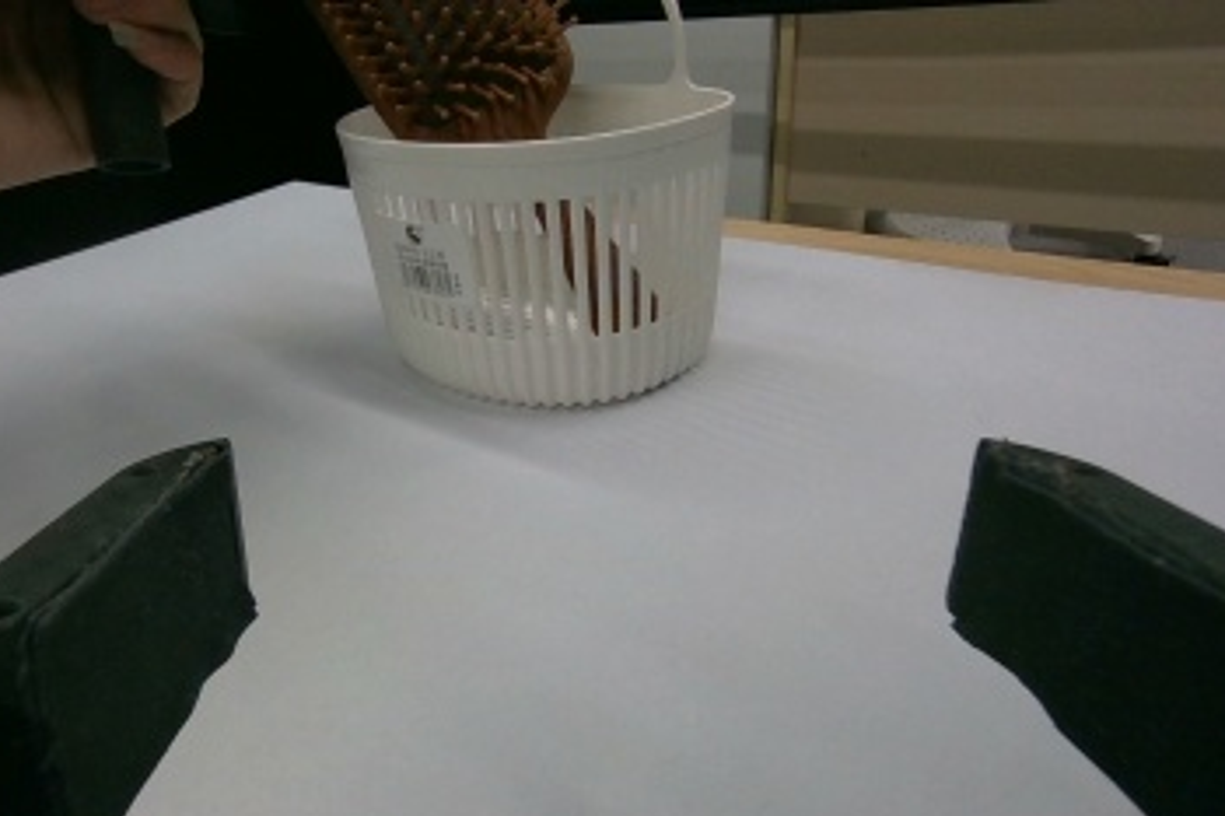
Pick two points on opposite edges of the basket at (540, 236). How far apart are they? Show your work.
Actual size ~ 14.1 cm
Edge pixels: (379, 293), (726, 171)
Apparent size = sqrt((726 - 379)**2 + (293 - 171)**2) = 368 px
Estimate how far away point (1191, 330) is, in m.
0.300
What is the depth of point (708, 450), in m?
0.262
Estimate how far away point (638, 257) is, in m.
0.265
